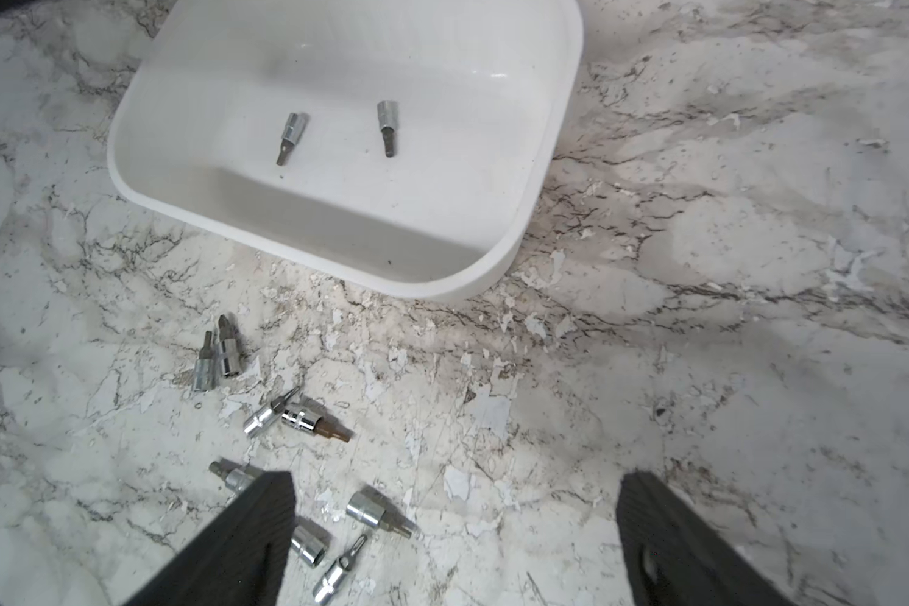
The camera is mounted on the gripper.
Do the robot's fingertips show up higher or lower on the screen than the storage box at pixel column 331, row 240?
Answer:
The robot's fingertips are lower in the picture.
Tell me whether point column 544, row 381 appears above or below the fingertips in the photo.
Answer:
In the photo, point column 544, row 381 is above the fingertips.
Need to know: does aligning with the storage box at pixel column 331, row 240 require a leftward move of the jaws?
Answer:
yes
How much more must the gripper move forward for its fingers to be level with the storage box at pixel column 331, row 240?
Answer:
Something like 6.6 in.
